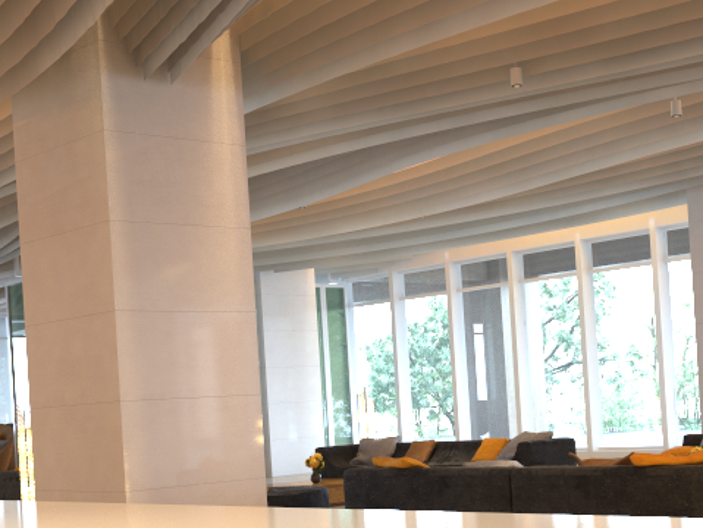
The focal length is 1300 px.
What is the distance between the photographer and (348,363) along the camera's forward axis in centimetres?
2412

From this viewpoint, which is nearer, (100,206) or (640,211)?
(100,206)

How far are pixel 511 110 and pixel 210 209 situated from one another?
3.04m

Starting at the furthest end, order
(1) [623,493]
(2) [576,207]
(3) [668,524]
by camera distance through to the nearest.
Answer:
(2) [576,207], (1) [623,493], (3) [668,524]

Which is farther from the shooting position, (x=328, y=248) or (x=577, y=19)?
(x=328, y=248)

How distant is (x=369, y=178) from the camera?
1406 cm

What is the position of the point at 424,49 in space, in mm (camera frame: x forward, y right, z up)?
(10361, 566, 1656)

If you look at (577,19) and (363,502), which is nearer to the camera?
(577,19)

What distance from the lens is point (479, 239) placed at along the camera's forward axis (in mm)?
20012

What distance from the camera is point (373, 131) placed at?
39.6 feet

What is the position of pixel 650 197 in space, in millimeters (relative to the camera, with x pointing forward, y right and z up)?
(17477, 3949, 863)

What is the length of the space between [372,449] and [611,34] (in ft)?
29.5

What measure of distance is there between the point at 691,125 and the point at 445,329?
10.3 metres

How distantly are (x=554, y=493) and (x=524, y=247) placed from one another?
12.1 metres

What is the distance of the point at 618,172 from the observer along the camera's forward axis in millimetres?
15681

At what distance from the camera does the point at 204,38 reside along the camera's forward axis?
862 cm

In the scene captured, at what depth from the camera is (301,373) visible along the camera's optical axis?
2268 cm

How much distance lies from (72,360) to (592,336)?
1252 centimetres

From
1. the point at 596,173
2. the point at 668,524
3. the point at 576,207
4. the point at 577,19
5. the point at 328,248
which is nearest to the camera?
the point at 668,524

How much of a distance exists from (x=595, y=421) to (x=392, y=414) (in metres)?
4.58

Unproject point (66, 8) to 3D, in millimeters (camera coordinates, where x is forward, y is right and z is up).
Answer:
(7944, -1705, 1521)

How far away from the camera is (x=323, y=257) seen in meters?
20.7

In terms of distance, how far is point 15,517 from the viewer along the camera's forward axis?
95cm
